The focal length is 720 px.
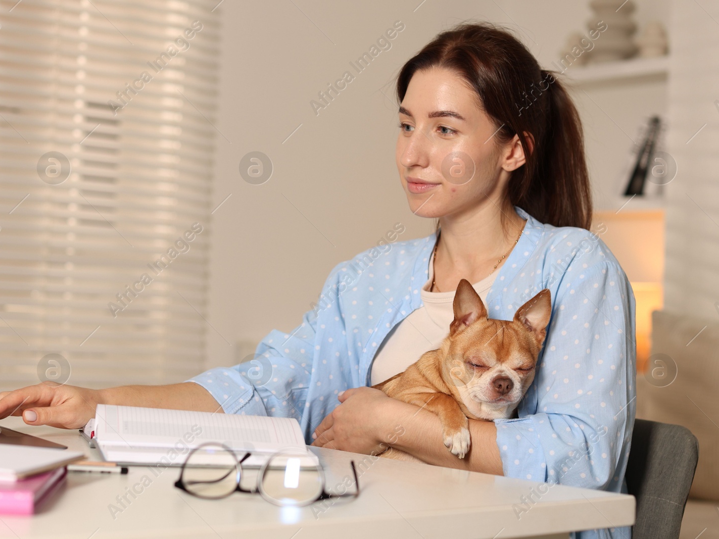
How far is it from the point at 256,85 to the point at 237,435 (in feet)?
7.41

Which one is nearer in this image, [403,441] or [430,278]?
[403,441]

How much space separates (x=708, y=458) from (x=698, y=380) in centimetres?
22

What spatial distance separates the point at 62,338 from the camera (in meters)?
2.49

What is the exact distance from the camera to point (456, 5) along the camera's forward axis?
357 centimetres

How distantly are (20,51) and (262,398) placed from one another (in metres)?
1.83

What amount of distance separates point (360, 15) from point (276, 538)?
117 inches

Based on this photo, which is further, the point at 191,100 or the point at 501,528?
the point at 191,100

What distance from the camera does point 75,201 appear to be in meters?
2.53

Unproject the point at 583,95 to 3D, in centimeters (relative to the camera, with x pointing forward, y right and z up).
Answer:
(321, 100, 78)

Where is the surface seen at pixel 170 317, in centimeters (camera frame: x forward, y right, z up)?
(273, -72, -18)

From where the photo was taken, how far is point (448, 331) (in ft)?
4.30

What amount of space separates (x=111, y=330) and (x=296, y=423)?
5.83 feet

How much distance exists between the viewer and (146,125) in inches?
106

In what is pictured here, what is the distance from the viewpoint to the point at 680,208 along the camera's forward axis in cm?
262

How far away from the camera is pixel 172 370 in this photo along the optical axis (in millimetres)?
2709

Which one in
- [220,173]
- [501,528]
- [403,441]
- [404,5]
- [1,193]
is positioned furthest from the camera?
[404,5]

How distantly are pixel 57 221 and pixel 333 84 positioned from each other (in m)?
1.30

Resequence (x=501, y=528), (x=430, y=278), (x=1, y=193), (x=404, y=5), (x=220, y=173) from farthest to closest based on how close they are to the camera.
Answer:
(x=404, y=5) > (x=220, y=173) > (x=1, y=193) > (x=430, y=278) > (x=501, y=528)

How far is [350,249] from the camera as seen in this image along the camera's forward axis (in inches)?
126

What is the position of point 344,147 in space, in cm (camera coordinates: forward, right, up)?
(319, -7, 54)

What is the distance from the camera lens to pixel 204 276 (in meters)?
2.80

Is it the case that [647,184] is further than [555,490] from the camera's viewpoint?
Yes
